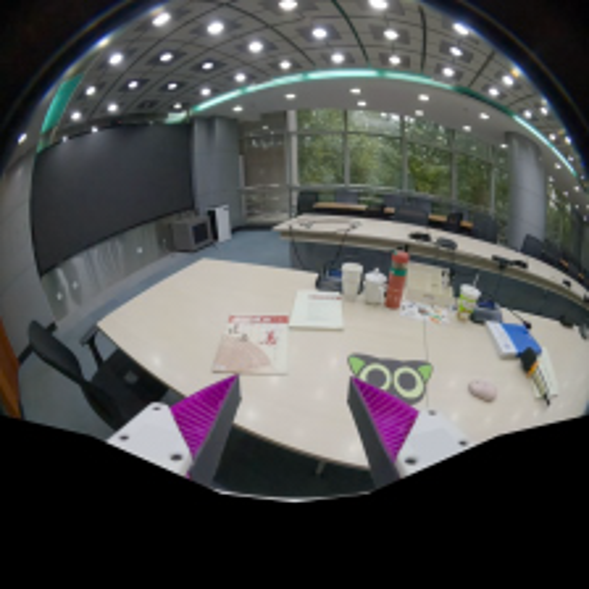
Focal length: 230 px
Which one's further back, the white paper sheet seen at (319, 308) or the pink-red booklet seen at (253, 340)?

the white paper sheet

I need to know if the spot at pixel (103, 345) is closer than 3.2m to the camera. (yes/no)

yes

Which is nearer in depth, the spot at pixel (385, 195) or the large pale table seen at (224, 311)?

the large pale table seen at (224, 311)

